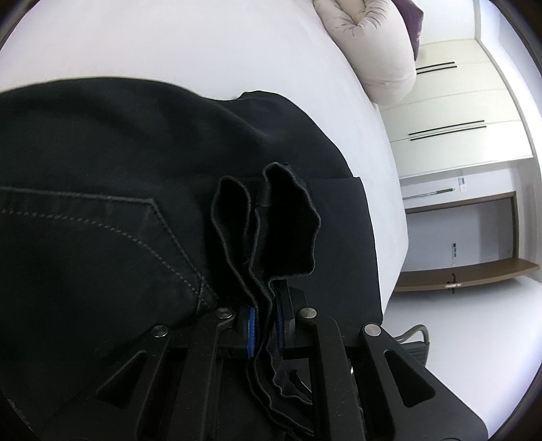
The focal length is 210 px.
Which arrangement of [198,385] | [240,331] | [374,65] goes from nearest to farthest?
1. [198,385]
2. [240,331]
3. [374,65]

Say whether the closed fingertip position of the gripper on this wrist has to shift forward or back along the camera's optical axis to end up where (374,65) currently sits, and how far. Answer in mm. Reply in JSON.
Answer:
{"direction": "forward", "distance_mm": 505}

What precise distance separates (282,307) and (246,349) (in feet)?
0.082

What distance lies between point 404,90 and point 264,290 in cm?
118.6

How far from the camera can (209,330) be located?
6.6cm

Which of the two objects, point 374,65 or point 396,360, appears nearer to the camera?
point 396,360

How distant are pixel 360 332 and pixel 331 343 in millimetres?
16

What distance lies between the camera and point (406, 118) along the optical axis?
6.733ft

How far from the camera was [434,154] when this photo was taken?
1916 mm

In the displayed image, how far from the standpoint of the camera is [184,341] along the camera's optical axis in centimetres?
6.3

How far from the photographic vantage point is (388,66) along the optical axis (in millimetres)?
612

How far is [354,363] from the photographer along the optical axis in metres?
0.061

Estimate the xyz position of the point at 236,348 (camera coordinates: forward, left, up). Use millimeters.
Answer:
(65, 10, -45)

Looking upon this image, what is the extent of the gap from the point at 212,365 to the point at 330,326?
1.71 inches

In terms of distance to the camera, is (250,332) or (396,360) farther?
(250,332)

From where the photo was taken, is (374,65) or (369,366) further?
(374,65)

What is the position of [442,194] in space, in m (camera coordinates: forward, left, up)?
(2.192, -2.540, 0.373)

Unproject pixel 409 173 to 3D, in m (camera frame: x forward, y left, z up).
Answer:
(2.180, -1.843, 0.611)

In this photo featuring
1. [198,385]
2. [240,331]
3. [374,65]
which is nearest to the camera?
[198,385]

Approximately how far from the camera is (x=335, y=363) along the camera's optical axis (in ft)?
0.164

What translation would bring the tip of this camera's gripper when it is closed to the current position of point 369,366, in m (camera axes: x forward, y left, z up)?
(-0.080, -0.035, -0.014)

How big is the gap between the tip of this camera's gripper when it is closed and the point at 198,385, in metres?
0.091

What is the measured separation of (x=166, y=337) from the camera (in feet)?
0.203

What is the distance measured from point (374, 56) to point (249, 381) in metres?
1.031

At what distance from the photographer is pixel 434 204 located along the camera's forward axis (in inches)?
90.39
